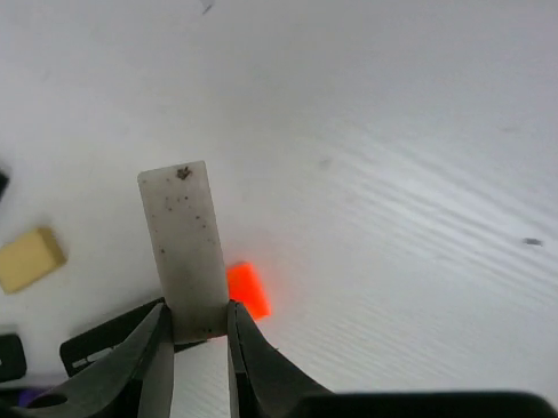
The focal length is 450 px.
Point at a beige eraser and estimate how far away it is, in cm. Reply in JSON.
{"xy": [34, 256], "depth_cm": 22.2}
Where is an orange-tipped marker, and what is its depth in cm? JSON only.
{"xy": [245, 288], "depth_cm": 20.1}
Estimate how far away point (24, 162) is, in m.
0.230
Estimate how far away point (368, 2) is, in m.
0.196
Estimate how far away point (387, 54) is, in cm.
19.6
